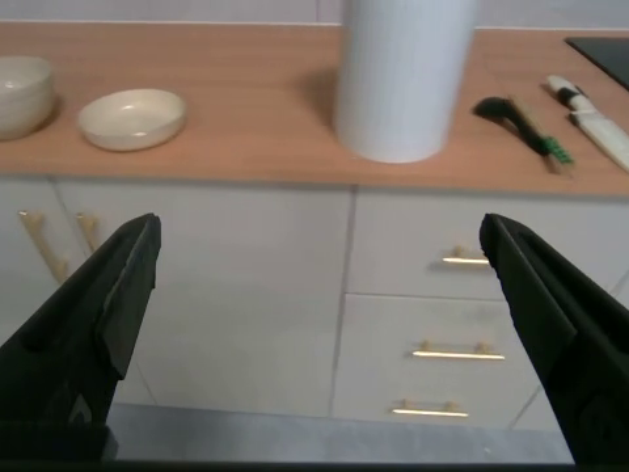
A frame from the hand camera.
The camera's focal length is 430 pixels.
Depth to point <613, 243>, please. I need it in meters. Use a full sentence. -> In this image, the depth of point <613, 243> is roughly 0.563 metres.
Which one is less deep in the scene, point <545, 214> or point <332, 34>? Use a full sentence. -> Of point <545, 214> and point <332, 34>, the one in front from the camera's view is point <545, 214>.
Quick one: how much further out is point <307, 378> than point <423, 211> in meters? Use a full sentence. -> The depth offset of point <307, 378> relative to point <423, 211> is 0.277 metres.
Point <291, 83> is it farther from camera than point <135, 106>? Write 1 for yes and 0 for no. -> 1
how far is point <135, 106> from point <423, 211> in real life
I need it in meters. Use a full sentence. -> Taking depth into account, point <423, 211> and point <135, 106> are 0.401 metres apart.
